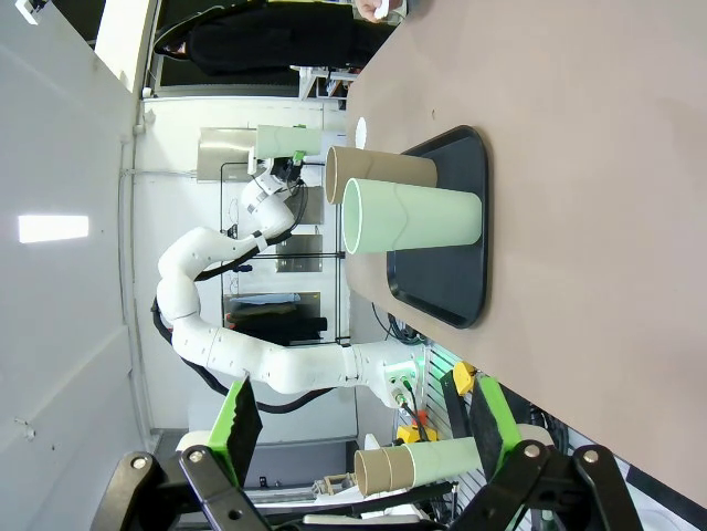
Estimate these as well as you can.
| camera distance pixel (119, 272) minus pixel (274, 21) | 1.67 m |
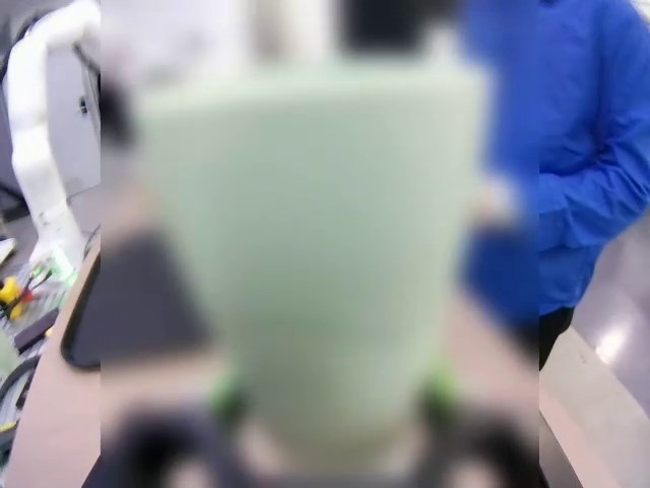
| camera distance pixel (74, 194) minus pixel (627, 414) | 2.54 m |
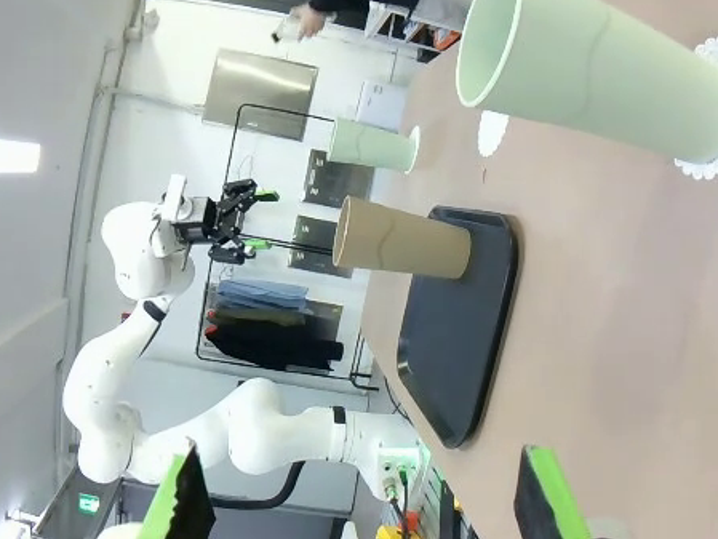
| camera distance pixel (464, 306) minus pixel (568, 432) | 0.26 m |
